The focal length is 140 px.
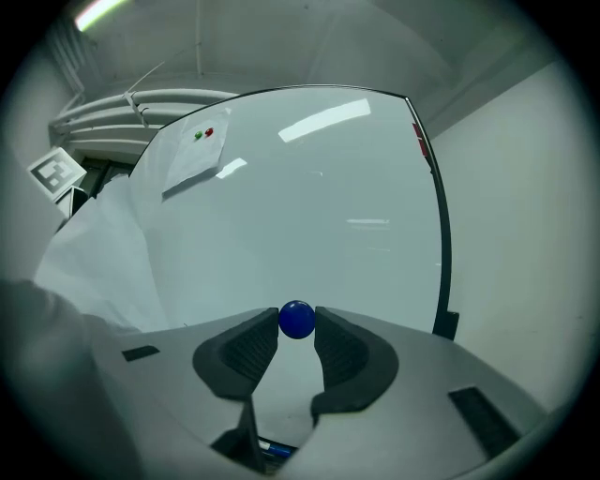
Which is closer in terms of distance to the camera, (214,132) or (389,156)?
(389,156)

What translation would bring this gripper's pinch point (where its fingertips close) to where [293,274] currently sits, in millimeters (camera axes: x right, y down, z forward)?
(-1, -3, 81)

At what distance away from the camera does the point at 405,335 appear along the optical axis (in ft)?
0.435

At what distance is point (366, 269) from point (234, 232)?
206mm

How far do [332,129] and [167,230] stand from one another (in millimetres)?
424

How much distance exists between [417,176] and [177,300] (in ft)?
1.633

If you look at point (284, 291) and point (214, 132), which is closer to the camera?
point (284, 291)

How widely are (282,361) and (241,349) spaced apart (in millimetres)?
148

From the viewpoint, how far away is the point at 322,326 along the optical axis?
0.093 metres

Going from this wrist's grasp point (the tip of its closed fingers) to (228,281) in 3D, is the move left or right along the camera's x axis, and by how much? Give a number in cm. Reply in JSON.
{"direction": "left", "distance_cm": 10.3}

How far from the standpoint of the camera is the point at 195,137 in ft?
1.081

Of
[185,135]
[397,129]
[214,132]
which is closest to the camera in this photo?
[397,129]

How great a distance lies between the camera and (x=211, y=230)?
0.755 ft

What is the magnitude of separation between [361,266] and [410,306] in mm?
92

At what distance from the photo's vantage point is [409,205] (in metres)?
0.189

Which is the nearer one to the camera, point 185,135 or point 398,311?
point 398,311

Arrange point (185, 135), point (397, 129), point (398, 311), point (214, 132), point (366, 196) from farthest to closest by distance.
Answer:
point (185, 135) → point (214, 132) → point (397, 129) → point (366, 196) → point (398, 311)

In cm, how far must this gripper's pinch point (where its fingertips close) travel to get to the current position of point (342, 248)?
11.2

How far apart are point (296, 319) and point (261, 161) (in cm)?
27.1

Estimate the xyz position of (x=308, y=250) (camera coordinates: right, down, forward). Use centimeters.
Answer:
(1.3, 1.9, 19.2)

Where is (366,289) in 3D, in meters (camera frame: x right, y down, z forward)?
(0.088, 0.069, 0.171)

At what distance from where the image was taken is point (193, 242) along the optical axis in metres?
0.231

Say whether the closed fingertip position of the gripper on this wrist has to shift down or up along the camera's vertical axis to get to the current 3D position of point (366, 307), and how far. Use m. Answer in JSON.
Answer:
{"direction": "down", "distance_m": 0.040}

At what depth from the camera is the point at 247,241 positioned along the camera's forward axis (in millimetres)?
211

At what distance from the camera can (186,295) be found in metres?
0.205

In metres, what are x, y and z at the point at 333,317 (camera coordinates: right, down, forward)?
(0.023, 0.054, 0.087)

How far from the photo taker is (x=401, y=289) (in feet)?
0.533
